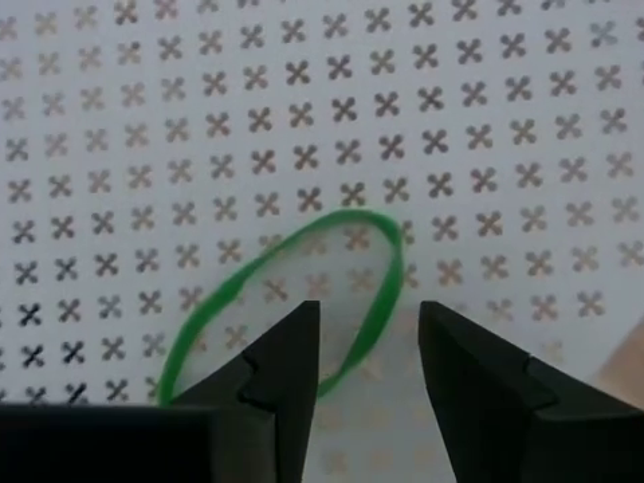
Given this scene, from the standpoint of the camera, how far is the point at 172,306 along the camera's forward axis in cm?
11.9

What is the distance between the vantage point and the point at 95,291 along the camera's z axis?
0.120 m

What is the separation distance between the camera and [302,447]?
0.265ft

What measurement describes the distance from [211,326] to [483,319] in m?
0.073

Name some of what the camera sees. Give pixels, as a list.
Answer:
- green rubber band (301,290)

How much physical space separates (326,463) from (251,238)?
0.210ft

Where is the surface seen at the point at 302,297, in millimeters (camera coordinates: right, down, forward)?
(-5, 15, 117)

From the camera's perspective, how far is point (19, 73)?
0.122 meters

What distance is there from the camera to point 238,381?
0.066m

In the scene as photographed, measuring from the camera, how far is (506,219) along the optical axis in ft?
0.377

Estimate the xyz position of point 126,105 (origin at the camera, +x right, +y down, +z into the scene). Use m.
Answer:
(-0.054, -0.037, 0.120)

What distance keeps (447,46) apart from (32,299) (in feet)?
0.436

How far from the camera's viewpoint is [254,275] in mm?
118

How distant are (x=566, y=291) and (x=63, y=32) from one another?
0.507 ft

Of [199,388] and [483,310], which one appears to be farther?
[483,310]

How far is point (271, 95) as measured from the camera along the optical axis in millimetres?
119

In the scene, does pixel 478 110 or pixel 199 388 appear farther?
pixel 478 110
